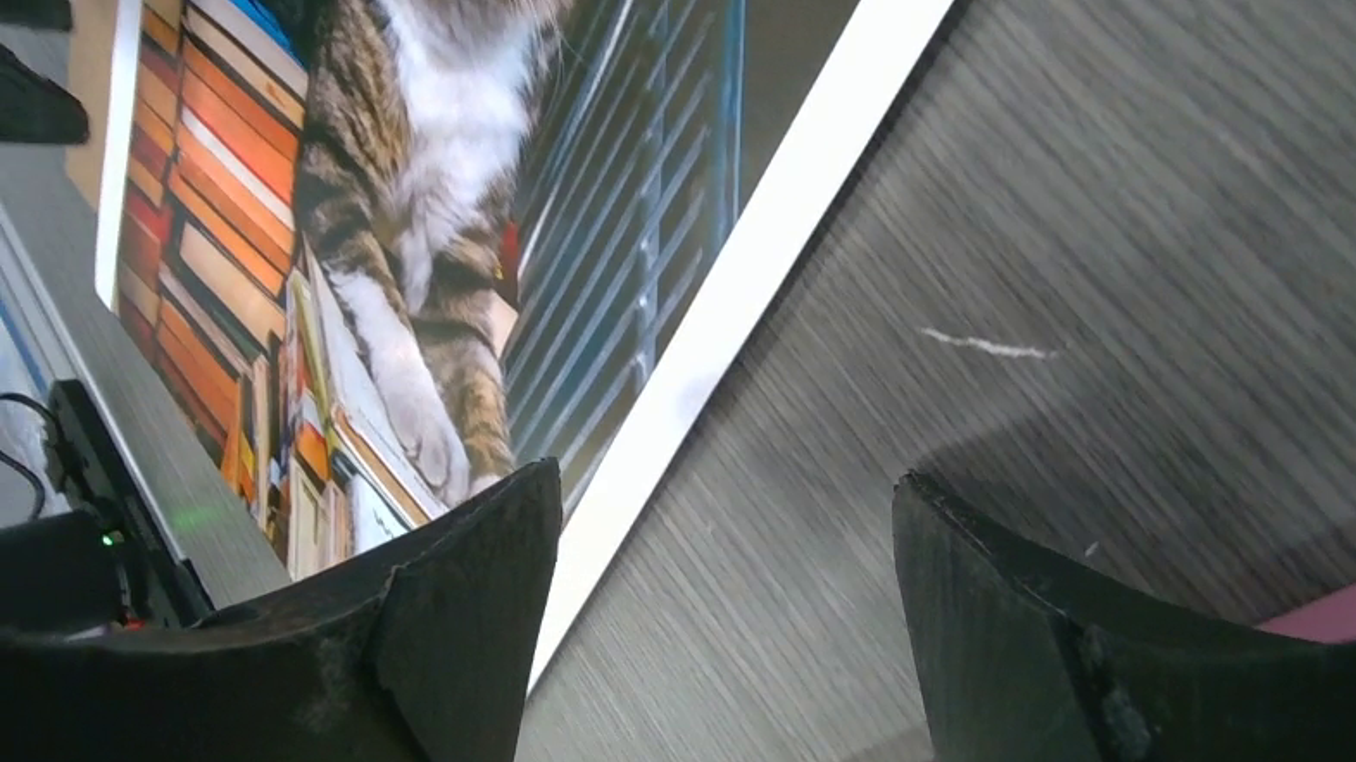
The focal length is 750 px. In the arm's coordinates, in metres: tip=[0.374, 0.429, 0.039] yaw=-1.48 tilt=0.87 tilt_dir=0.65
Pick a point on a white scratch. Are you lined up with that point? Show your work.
White scratch: at (1013, 352)
Where the gripper would land if lowered straight down: (769, 462)
Error right in the image ~ 0.051 m
Error up in the image ~ 0.028 m
Image right, in the arm's axes = (cos(yaw), sin(yaw)) = (cos(-1.48), sin(-1.48)) = (0.091, -0.996)
Image up, in the arm's axes = (-sin(yaw), cos(yaw)) = (0.996, 0.091)
Move = error right * image right + error up * image up = 0.051 * (0.091, -0.996) + 0.028 * (0.996, 0.091) = (0.033, -0.048) m
Target = tip + move = (0.374, 0.429) + (0.033, -0.048) = (0.407, 0.381) m
Distance to move = sqrt(0.033**2 + (-0.048)**2) = 0.058 m
Lined up (within 0.02 m)? 0.058 >= 0.02, so no
